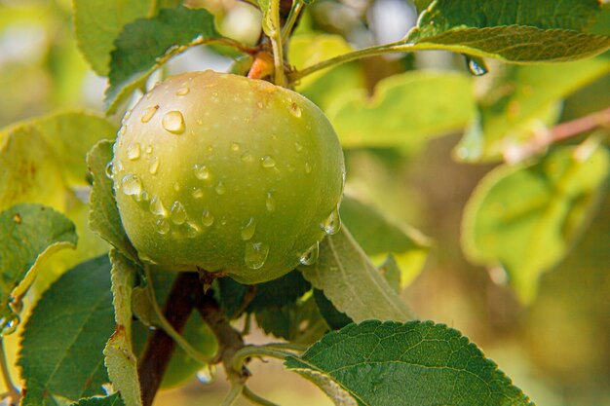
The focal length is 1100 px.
Input: Which is the far one, the spot at pixel column 329, row 287 or the small unripe fruit @ column 227, row 176?
Output: the spot at pixel column 329, row 287
Input: Can you tell how far the spot at pixel column 277, row 108 is from the camera? Round it.
Output: 29 centimeters
Input: the depth at the spot at pixel column 229, row 340? Round it.
Output: 34 centimeters
